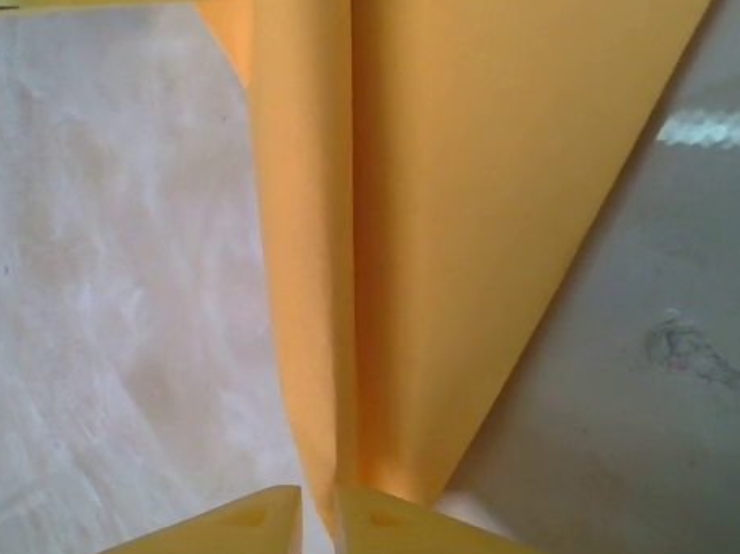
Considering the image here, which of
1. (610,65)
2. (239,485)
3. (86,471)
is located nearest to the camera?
(610,65)

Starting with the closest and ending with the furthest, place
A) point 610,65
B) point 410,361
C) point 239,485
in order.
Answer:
point 610,65
point 410,361
point 239,485

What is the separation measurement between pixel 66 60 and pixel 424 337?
0.133 metres

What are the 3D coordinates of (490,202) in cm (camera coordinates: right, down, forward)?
(1.5, -0.9, 8.0)

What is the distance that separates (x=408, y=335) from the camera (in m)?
0.091

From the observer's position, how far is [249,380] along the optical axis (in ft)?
0.434

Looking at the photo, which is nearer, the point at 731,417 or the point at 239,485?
the point at 731,417

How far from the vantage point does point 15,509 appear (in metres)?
0.272

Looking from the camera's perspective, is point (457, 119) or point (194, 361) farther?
point (194, 361)

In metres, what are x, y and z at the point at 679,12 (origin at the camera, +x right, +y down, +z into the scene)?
(0.031, -0.027, 0.066)

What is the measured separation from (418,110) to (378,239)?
0.062 feet

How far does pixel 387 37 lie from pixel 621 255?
40 mm

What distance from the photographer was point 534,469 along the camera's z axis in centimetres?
9.0

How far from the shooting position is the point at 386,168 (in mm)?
87

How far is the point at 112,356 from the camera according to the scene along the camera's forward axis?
0.577 feet

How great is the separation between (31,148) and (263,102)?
13.5 cm

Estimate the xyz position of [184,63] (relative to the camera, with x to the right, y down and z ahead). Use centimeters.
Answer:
(-3.8, -4.4, 12.8)

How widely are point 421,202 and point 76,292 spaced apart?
13.9 cm

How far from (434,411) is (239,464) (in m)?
0.066

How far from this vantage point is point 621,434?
8.1 centimetres

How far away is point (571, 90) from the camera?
0.237 ft

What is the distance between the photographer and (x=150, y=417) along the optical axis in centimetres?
16.6
